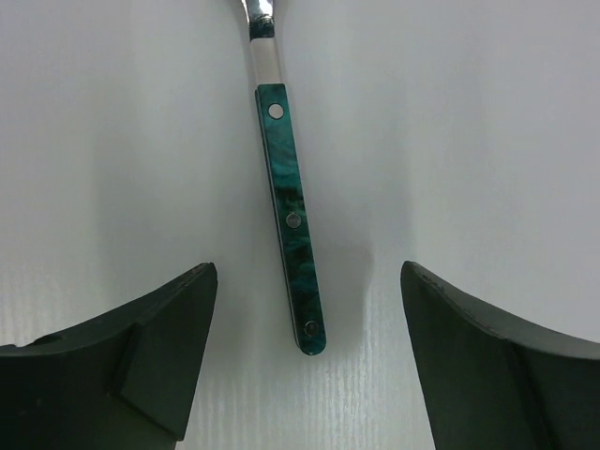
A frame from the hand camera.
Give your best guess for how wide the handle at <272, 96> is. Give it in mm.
12 millimeters
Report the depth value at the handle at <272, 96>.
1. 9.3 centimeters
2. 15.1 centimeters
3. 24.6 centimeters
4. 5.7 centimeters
2
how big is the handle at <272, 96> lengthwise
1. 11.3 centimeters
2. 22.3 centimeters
1
